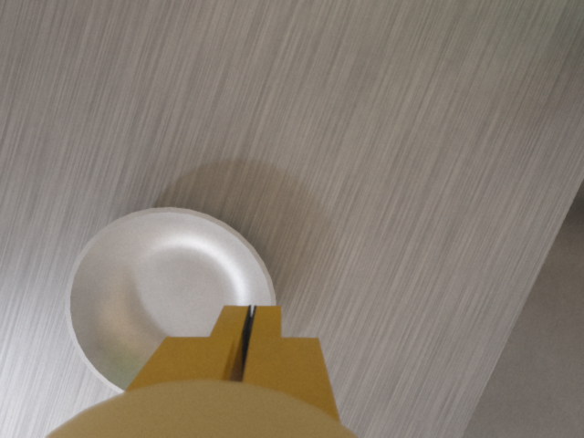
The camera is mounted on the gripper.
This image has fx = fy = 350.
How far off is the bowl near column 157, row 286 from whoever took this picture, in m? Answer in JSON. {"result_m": 0.231}
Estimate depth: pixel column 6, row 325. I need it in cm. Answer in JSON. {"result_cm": 23.6}
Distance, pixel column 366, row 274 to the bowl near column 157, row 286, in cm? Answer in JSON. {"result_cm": 14.0}
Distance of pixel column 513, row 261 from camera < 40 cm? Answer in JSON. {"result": true}
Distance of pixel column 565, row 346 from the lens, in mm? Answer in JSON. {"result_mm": 514}
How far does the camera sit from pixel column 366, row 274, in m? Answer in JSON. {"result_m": 0.239}
